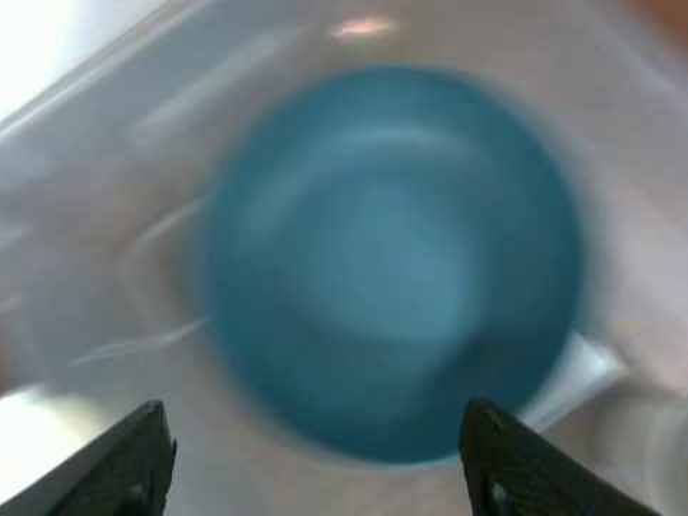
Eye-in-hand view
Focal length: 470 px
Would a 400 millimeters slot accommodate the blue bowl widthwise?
Yep.
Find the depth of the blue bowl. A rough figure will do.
267 millimeters.
